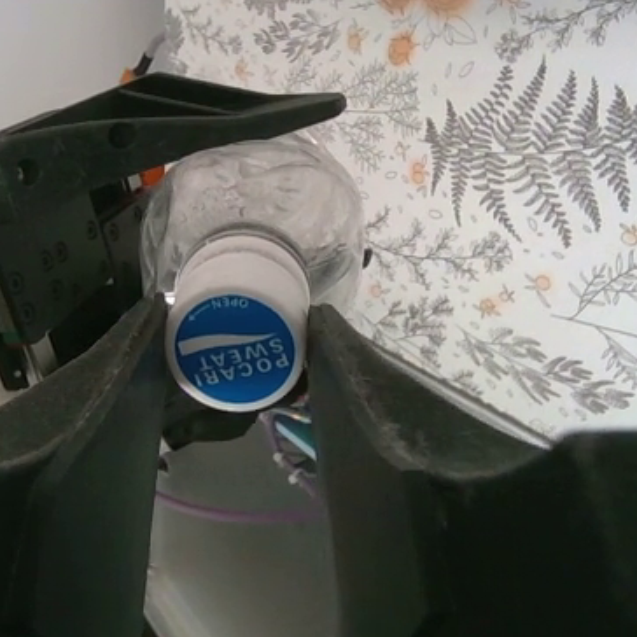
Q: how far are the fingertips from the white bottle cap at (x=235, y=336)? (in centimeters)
1.1 cm
